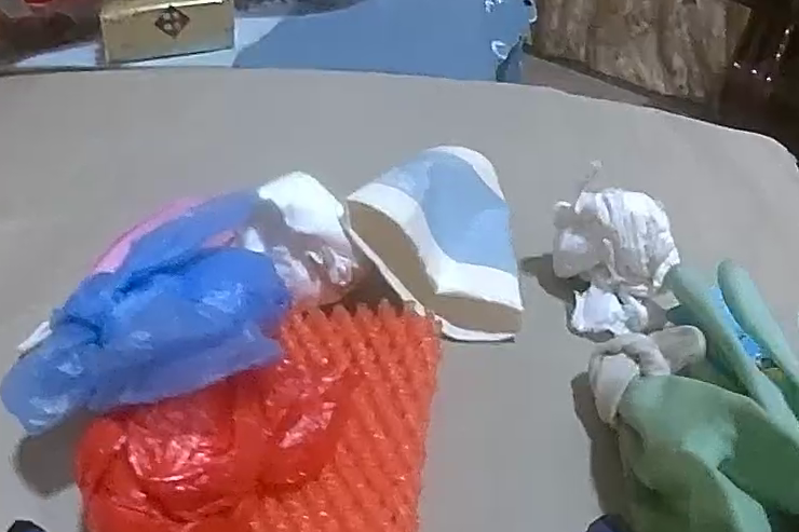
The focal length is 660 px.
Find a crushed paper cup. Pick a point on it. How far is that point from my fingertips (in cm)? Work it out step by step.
Where the fingertips would meet: at (316, 506), depth ≈ 13.1 cm
Crushed paper cup: at (437, 247), depth ≈ 27.0 cm
Ahead = object depth − fingertip depth = 27.0 − 13.1 = 13.9 cm
Right of the fingertips ≈ 5.0 cm
Down from the fingertips ≈ -7.1 cm
Total distance = √(ahead² + right² + down²) = √(13.9² + 5.0² + (-7.1)²) = 16.4 cm
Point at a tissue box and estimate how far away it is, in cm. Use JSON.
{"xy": [167, 21], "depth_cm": 53.3}
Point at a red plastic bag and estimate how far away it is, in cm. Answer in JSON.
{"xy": [178, 474], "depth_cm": 15.7}
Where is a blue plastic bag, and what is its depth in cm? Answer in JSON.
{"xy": [146, 344], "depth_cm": 16.8}
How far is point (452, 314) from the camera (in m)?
0.267
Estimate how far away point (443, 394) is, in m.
0.247
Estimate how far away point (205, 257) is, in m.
0.215
